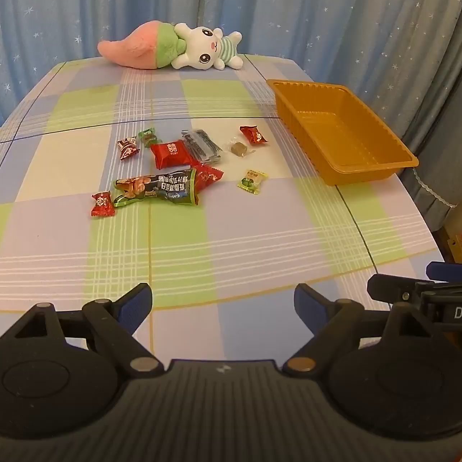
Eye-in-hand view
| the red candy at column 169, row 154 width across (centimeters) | 4 |
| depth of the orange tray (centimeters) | 50 |
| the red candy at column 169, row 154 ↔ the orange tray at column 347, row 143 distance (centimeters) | 36 |
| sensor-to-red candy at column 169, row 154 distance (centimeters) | 38 |
